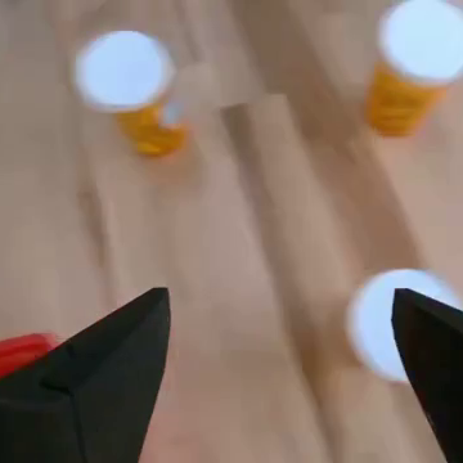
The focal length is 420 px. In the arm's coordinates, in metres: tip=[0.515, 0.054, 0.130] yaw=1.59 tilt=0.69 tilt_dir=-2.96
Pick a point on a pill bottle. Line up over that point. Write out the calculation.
Pill bottle: pixel (125, 66)
Where the gripper would land: (298, 339)
Offset right in the picture: about -0.082 m
Offset up in the picture: about 0.131 m
Picture right, in the arm's axes = (cos(yaw), sin(yaw)) = (cos(1.59), sin(1.59)) = (-0.019, 1.000)
Picture up, in the arm's axes = (-sin(yaw), cos(yaw)) = (-1.000, -0.019)
Move = offset right * picture right + offset up * picture up = -0.082 * (-0.019, 1.000) + 0.131 * (-1.000, -0.019) = (-0.129, -0.084) m
New position = tip + move = (0.515, 0.054) + (-0.129, -0.084) = (0.386, -0.030) m
Distance to move = sqrt((-0.129)^2 + (-0.084)^2) = 0.154 m
Lined up before the move (within 0.02 m)? 0.154 >= 0.02, so no
